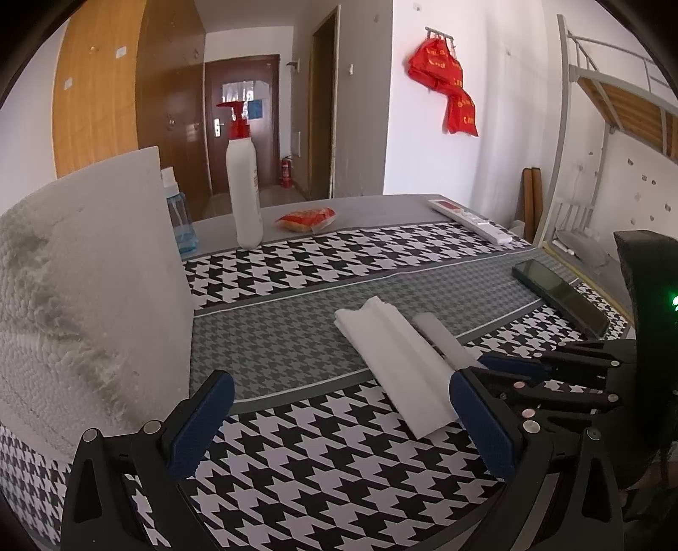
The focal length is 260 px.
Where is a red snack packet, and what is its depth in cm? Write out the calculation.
Position in the image: (316, 218)
Opposite edges: (277, 224), (335, 218)
Size in pixels = √((335 − 277)² + (224 − 218)²) = 58 px
Actual size ≈ 8.6 cm
Distance from the camera = focal length × actual size / size in pixels = 260 × 8.6 / 58 = 38.6 cm
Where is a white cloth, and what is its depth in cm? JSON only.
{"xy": [410, 371], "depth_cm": 16.7}
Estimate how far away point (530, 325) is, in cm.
22.0
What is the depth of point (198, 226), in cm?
40.3
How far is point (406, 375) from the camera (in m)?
0.166
